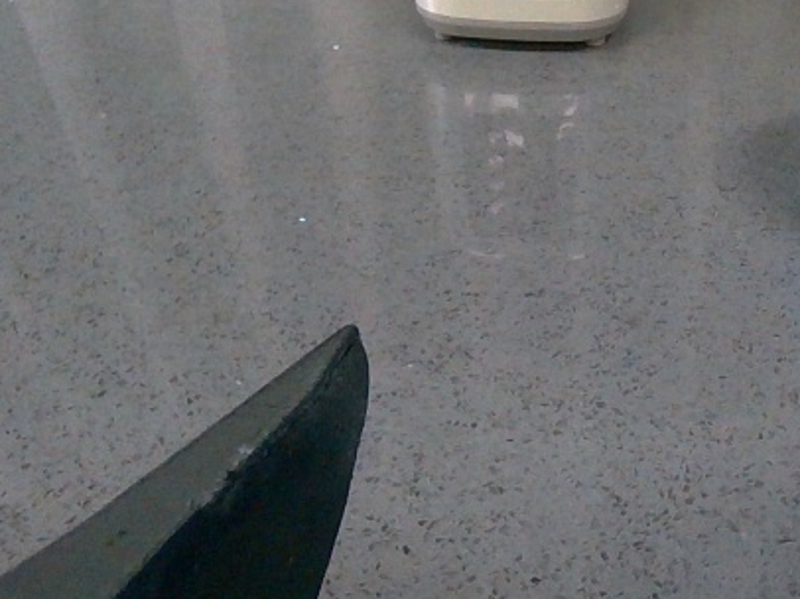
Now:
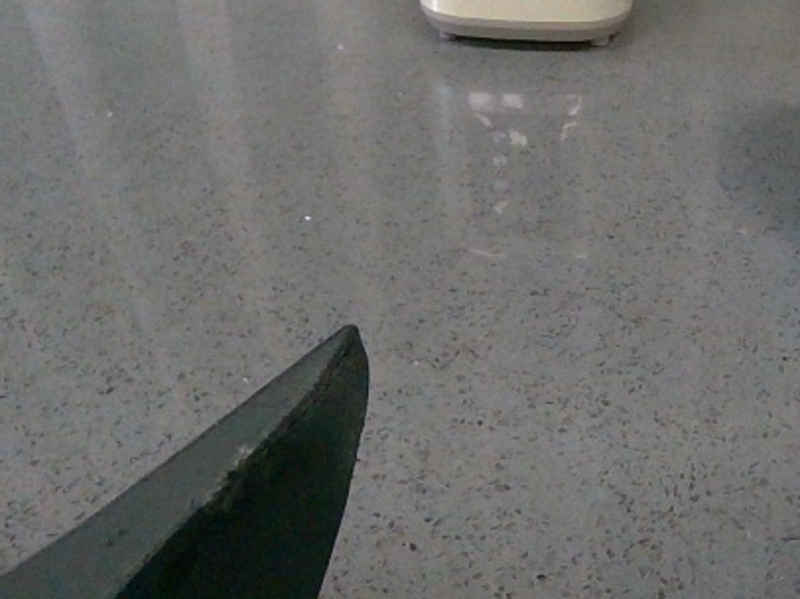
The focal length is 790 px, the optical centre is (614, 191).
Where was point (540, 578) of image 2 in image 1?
[534, 581]
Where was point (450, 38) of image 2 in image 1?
[445, 38]
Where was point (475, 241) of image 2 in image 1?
[470, 242]
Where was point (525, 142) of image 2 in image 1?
[521, 143]
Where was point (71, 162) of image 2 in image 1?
[65, 164]
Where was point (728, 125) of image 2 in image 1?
[724, 125]
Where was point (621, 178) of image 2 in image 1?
[617, 178]
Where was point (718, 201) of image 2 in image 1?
[713, 202]
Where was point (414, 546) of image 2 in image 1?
[408, 549]
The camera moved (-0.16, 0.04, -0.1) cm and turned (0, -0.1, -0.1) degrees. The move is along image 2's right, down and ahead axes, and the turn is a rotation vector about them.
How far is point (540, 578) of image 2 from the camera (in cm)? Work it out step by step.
Same point in image 1: (534, 581)
Lens distortion: small
With the camera's turn undone = (534, 581) rotated by (0, 0.1, 0.1) degrees = (535, 581)
Parallax in x = 535 - 540 = -5 px, too small to triangulate
Estimated depth ≈ 23.1 cm
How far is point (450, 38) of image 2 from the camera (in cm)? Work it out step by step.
Same point in image 1: (445, 38)
Lens distortion: small
With the camera's turn undone = (445, 38) rotated by (0, 0.1, 0.1) degrees = (447, 38)
Parallax in x = 447 - 450 = -3 px, too small to triangulate
Estimated depth ≈ 56.3 cm
